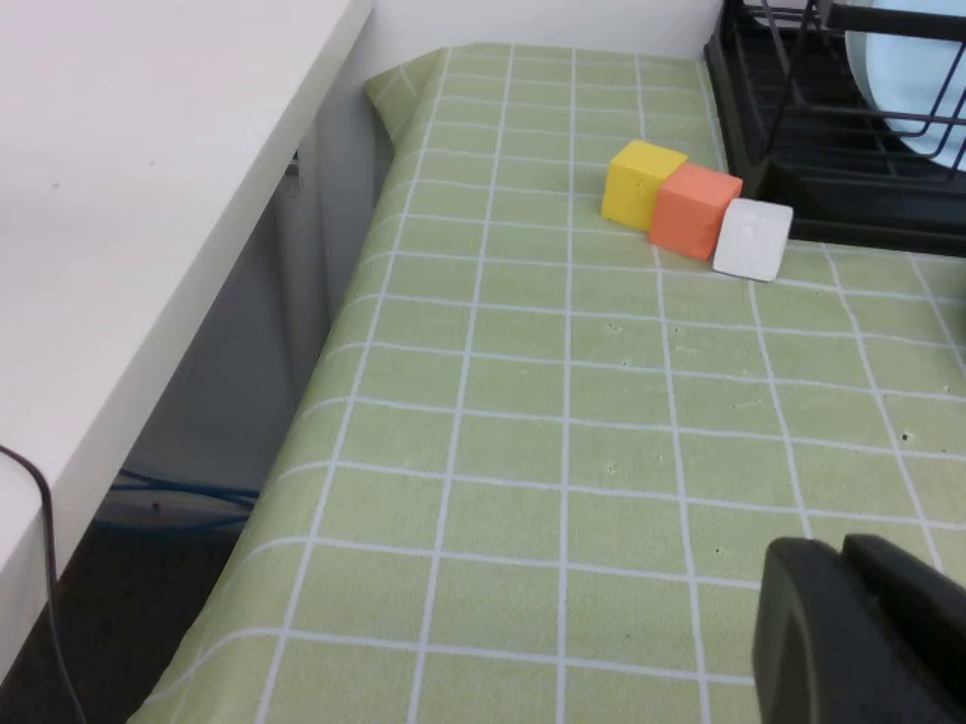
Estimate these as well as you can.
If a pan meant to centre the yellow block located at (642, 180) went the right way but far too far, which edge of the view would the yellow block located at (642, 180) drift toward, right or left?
Left.
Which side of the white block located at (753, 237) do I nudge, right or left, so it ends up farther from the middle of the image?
Left.
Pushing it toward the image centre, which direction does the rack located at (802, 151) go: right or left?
Left.
